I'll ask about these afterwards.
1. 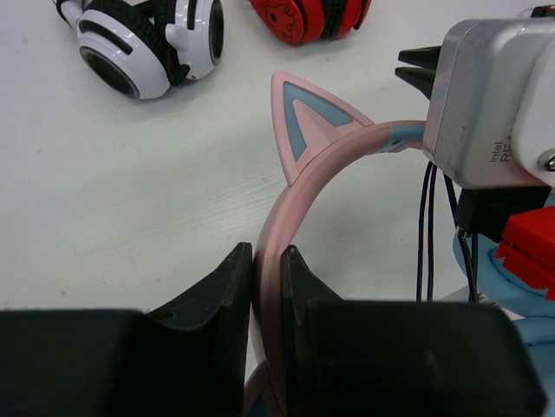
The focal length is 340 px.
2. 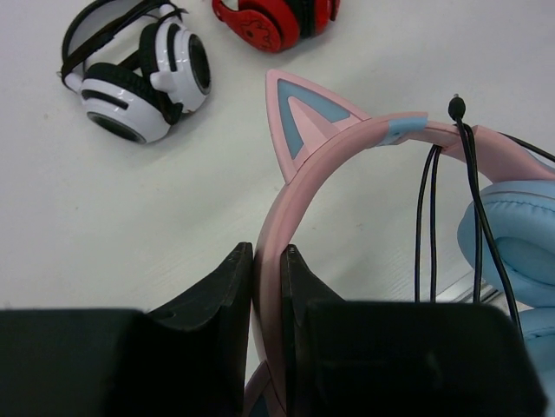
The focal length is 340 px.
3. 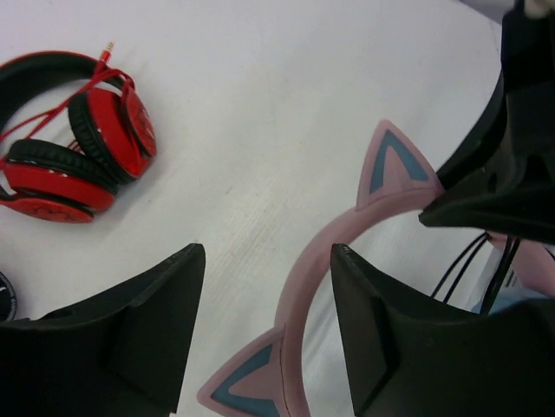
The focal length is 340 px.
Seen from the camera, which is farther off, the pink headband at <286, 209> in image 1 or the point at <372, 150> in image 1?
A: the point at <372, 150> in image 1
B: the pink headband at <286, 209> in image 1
A

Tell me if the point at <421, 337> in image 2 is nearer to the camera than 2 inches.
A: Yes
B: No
A

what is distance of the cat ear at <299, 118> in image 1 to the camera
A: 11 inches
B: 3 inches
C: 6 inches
C

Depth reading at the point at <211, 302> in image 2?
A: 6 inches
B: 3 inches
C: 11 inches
B

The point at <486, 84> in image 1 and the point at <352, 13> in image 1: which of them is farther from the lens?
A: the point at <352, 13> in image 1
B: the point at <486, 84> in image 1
A

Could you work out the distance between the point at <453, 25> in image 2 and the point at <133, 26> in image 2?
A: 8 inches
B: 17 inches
B

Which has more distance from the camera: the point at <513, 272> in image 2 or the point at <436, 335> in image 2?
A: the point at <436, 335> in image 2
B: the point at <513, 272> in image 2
B

